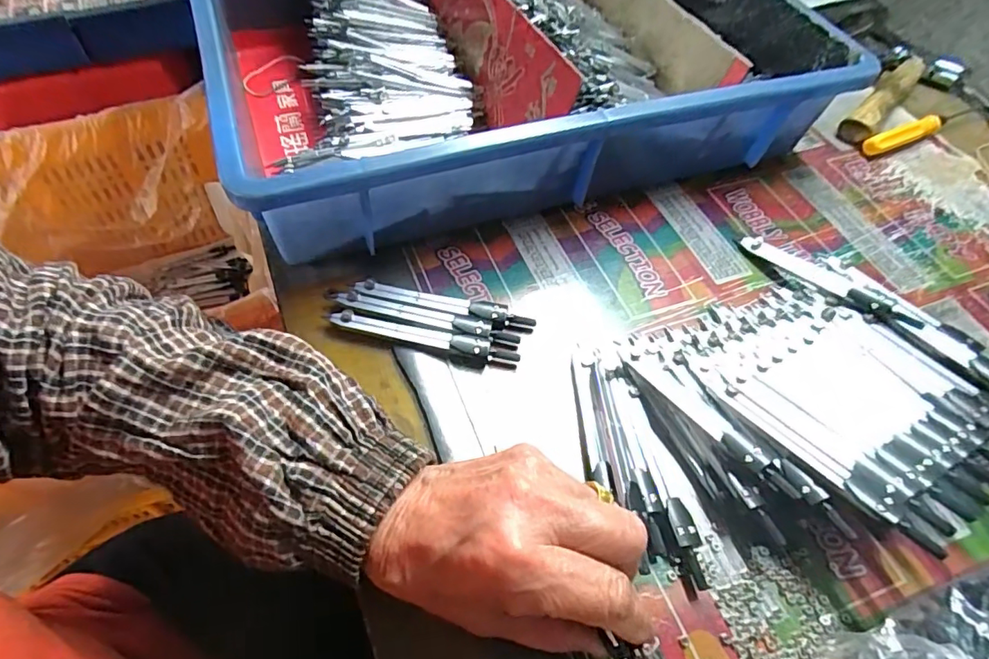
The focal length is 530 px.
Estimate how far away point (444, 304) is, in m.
0.32
